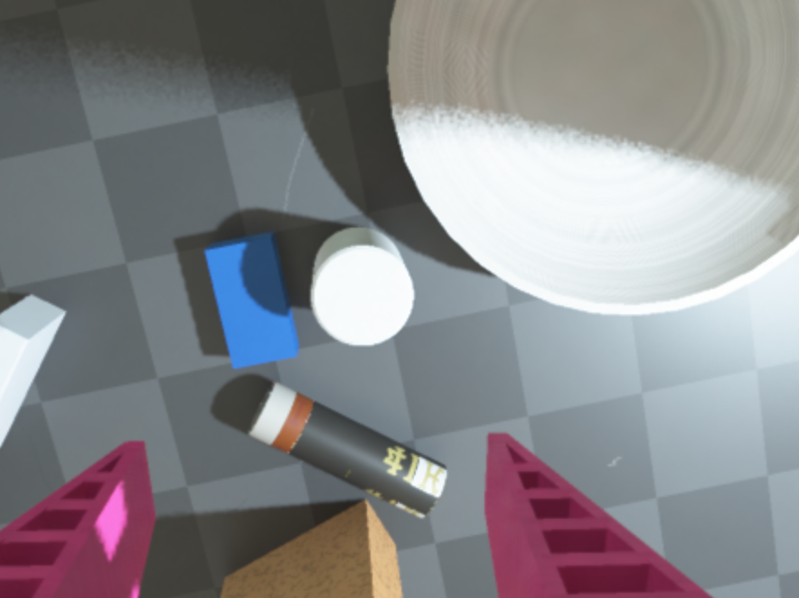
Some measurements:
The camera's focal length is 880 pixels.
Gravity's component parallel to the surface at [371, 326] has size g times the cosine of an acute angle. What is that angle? 90 deg
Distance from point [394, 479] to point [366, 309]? 2.8 inches
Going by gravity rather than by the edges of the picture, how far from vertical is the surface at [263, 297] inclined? 90 deg
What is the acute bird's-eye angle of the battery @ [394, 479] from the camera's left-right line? 29 deg
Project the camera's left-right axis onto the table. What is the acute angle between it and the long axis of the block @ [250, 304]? 79 deg
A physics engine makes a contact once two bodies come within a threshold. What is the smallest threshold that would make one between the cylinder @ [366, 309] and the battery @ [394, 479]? 1.3 inches
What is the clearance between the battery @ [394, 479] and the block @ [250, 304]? 0.4 inches
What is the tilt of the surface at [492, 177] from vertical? 51 deg
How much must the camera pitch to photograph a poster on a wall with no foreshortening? 77 deg
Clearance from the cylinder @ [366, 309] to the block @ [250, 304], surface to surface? 0.4 inches
